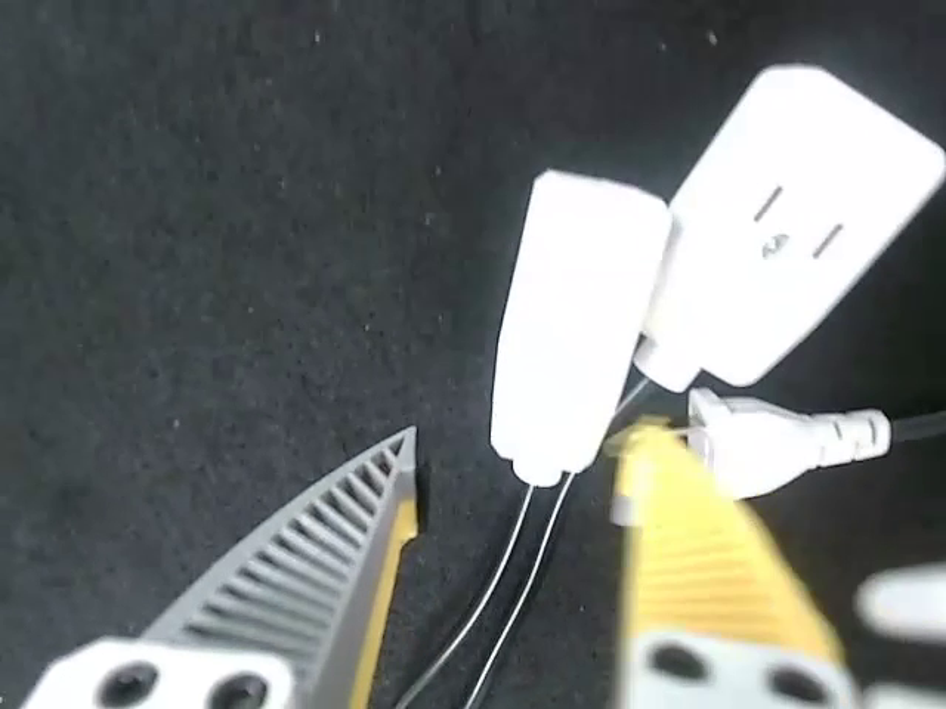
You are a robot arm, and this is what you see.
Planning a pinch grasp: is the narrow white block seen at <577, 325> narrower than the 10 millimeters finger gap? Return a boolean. false
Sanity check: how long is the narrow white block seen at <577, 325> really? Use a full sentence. The real-world length of the narrow white block seen at <577, 325> comes to approximately 57 millimeters.
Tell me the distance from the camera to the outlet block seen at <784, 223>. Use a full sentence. The outlet block seen at <784, 223> has a depth from the camera of 111 millimeters.
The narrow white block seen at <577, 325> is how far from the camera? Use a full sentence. The distance between the lens and the narrow white block seen at <577, 325> is 110 millimeters.
